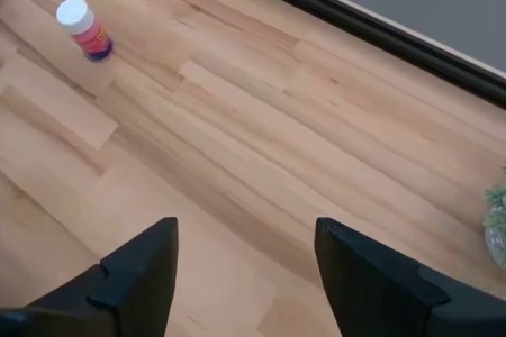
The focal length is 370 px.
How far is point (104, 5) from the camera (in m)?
0.515
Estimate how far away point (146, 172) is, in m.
0.431
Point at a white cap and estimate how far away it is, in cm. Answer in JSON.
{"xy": [86, 27], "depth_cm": 42.7}
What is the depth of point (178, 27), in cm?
48.4
